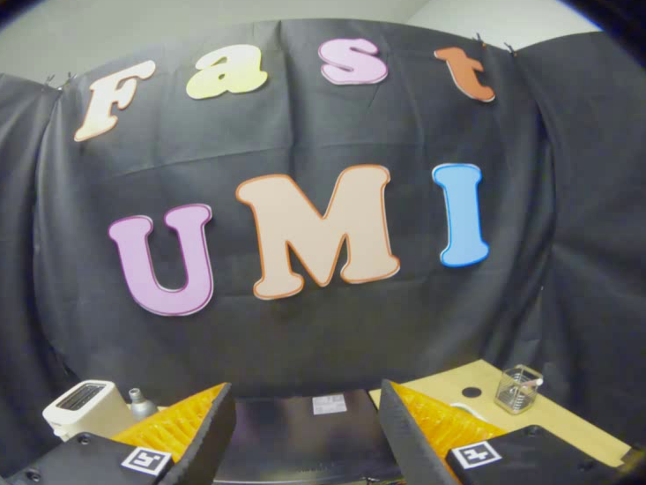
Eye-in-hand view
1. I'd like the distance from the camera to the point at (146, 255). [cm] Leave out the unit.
63.5
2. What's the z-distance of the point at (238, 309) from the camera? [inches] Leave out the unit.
25.8
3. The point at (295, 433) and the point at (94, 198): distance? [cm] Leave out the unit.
81.2
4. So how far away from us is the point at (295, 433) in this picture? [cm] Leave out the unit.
28.9
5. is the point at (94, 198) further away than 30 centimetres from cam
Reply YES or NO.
YES
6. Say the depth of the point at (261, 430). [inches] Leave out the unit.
11.7
